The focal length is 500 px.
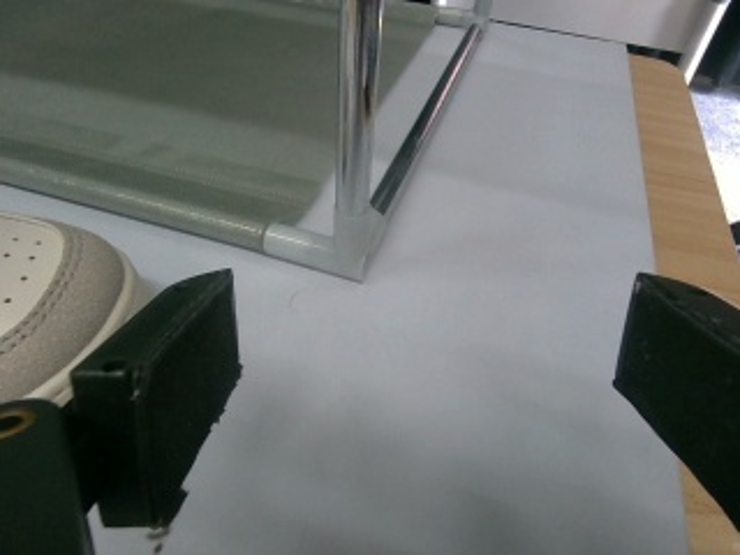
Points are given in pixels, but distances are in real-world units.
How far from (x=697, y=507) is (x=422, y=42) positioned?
29.7cm

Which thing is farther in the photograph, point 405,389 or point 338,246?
point 338,246

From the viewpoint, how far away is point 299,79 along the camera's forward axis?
277mm

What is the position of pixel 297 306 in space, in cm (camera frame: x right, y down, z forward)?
(-2.3, 0.9, 16.1)

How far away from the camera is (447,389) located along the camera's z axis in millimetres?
142

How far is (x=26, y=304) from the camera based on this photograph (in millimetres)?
111

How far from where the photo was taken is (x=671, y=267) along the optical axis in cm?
20.4

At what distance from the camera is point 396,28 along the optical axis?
0.342 meters

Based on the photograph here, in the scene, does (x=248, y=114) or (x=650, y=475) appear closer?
(x=650, y=475)

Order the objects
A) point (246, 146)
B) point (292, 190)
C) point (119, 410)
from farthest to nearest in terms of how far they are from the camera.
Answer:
1. point (246, 146)
2. point (292, 190)
3. point (119, 410)

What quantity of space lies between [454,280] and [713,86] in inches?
75.09

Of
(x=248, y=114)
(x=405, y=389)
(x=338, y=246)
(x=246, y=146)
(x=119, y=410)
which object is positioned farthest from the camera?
(x=248, y=114)

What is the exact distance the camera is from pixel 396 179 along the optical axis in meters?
0.204

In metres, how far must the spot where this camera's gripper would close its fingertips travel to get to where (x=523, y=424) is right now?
0.051

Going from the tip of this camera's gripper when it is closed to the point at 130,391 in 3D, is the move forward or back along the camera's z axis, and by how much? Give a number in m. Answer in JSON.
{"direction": "back", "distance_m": 0.052}

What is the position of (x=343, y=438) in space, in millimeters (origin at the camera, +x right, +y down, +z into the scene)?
(-7, 41, 130)

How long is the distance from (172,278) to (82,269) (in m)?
0.046

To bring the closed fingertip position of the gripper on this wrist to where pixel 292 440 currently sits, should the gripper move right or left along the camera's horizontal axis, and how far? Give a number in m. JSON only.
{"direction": "left", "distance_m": 0.030}

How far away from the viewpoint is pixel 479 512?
0.118 metres

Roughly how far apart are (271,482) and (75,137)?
0.601ft

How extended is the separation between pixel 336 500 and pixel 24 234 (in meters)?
0.100

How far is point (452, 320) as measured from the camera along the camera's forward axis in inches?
6.32

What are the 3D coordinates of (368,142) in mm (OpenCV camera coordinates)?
(0, -37, 138)

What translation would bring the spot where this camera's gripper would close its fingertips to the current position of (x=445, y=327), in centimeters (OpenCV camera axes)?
(1.3, 0.9, 4.6)

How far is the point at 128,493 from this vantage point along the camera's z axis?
2.52 inches

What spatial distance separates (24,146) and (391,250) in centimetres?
16.4
